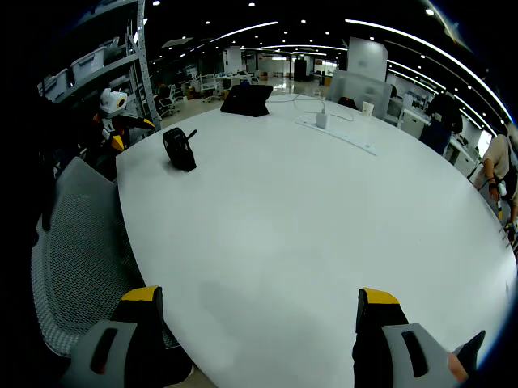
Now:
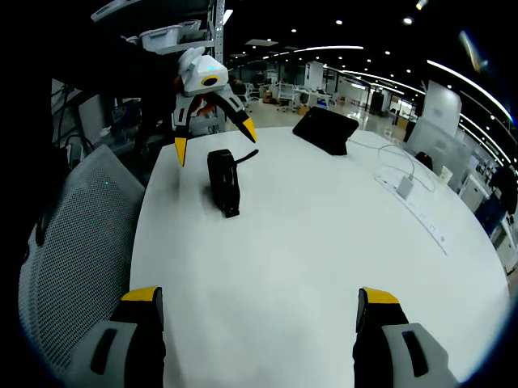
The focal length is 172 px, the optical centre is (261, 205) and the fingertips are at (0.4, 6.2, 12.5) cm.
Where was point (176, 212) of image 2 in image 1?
[148, 183]
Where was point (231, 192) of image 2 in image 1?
[188, 155]
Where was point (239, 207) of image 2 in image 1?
[195, 164]
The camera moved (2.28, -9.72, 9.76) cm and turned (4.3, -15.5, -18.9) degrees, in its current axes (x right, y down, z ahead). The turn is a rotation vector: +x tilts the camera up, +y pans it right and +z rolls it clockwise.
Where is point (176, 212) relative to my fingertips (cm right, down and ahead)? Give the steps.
In image 1: (148, 183)
Lens distortion: too large to triangulate
Estimated depth: about 28.8 cm
Right of the camera: about -15.5 cm
Down from the camera: about 1.3 cm
From the fingertips = (right, down, depth) - fingertips = (-15.5, 1.3, 28.8) - (0.4, 6.2, 12.5) = (-15.9, -4.9, 16.3) cm
Between the fingers? no
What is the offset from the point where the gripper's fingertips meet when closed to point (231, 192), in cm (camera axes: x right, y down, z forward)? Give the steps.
In image 1: (188, 155)
Lens distortion: too large to triangulate
Estimated depth: about 28.1 cm
Right of the camera = (x - centre x) * depth / focal length = (231 - 261) * 28.1 / 172 = -4.9 cm
Down from the camera = (y - centre y) * depth / focal length = (192 - 205) * 28.1 / 172 = -2.1 cm
From the fingertips = (right, down, depth) - fingertips = (-4.9, -2.1, 28.1) - (0.4, 6.2, 12.5) = (-5.3, -8.3, 15.6) cm
Between the fingers? no
